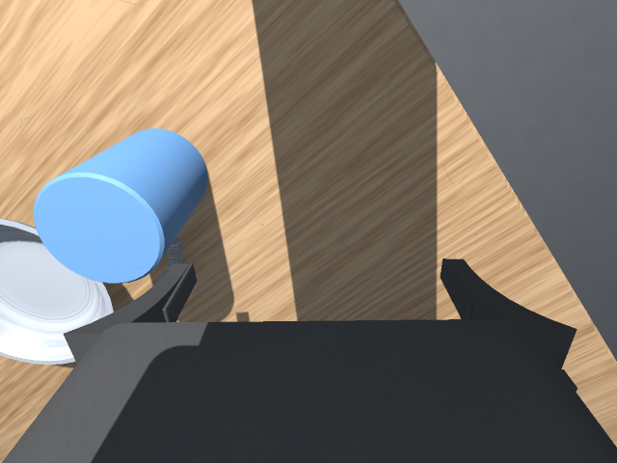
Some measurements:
Prompt: Depth of the bowl @ (41, 298) from the viewer in cm? Digits only.
Response: 20.3

Prompt: Which is nearer to the camera, would you say: point (572, 200) or the cylinder @ (121, 206)?
Response: cylinder @ (121, 206)

Prompt: What is the true 3D distance from point (601, 285) to the bowl @ (41, 298) in cm? Digits only.
Response: 159.8

Prompt: How far off is point (205, 271) from the cylinder @ (121, 206) in cm? Digits only.
Response: 9.1

Prompt: I'm trying to tell which is farther from the camera, point (601, 285) or point (205, 271).
Response: point (601, 285)

Prompt: Estimate how far point (572, 200) lies from point (615, 136) in the physical scene. Measure in cm. Digits only.
Response: 20.4

Prompt: Find the distance between point (62, 311) and point (515, 281). Measure in cm. Digits only.
Response: 25.9

